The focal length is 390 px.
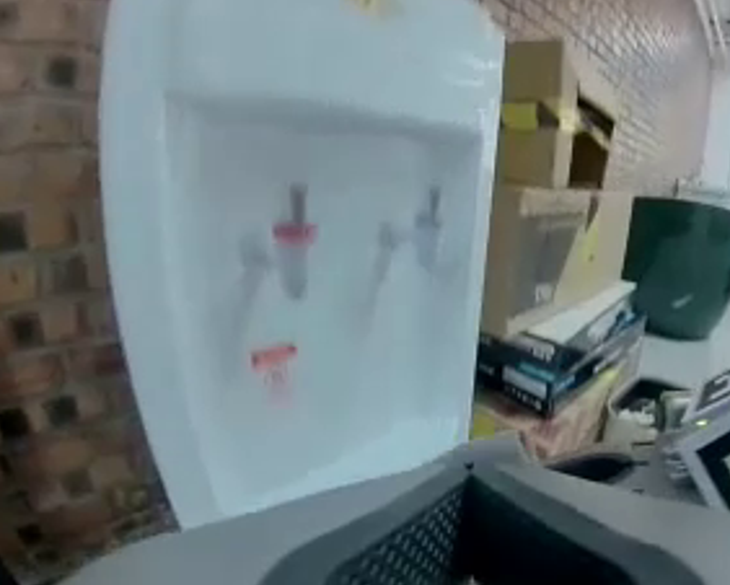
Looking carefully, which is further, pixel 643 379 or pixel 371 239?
pixel 643 379

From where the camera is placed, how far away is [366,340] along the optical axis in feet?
1.094

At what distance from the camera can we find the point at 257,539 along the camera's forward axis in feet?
0.244

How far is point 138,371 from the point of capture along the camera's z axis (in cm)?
20.5

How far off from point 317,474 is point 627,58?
2.027m

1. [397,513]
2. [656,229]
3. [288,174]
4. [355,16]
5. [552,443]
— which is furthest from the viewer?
[656,229]

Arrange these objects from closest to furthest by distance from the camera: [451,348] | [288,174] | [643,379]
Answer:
[288,174]
[451,348]
[643,379]

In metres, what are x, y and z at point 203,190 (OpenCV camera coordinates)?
(-0.095, -0.057, 0.225)

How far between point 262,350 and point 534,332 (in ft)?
1.504

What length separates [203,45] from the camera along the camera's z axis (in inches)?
6.86

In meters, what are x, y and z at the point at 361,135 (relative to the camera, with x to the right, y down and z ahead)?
(-0.006, -0.113, 0.273)

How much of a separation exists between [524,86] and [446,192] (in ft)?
1.120

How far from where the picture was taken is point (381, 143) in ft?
0.937

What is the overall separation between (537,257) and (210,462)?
1.644ft

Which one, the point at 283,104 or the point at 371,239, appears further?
the point at 371,239

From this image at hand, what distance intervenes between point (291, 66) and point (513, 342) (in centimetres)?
54.6

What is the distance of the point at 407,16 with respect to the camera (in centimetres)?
22.7

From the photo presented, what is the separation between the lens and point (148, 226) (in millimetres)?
190

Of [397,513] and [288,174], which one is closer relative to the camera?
[397,513]

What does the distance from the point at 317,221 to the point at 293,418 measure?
0.153 m

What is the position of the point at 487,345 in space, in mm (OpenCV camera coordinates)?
(213, 97, 663)

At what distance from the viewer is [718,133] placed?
3041 mm

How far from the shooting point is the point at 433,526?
8.5cm
